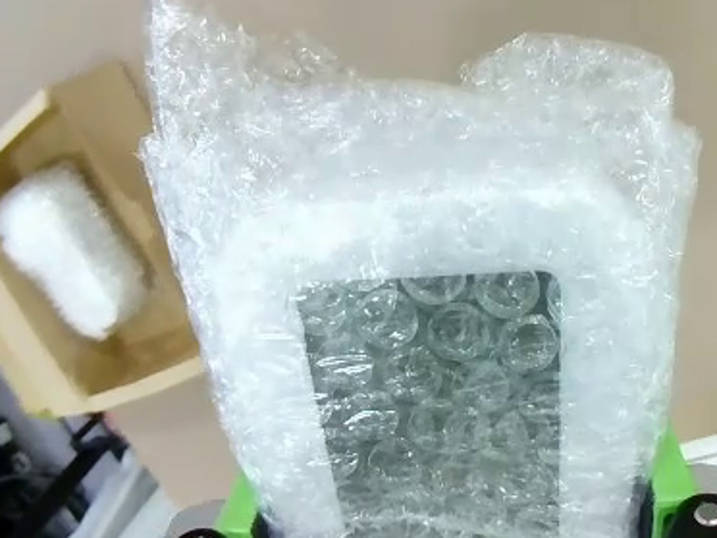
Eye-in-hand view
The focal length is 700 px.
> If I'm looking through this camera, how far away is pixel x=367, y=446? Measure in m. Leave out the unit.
0.113
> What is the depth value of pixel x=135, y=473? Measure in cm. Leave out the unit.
211.9
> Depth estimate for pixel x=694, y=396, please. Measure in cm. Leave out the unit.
49.3
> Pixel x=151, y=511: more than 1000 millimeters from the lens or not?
Yes
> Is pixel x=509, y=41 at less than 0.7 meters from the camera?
Yes
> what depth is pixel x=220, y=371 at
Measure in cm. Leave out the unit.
11.1
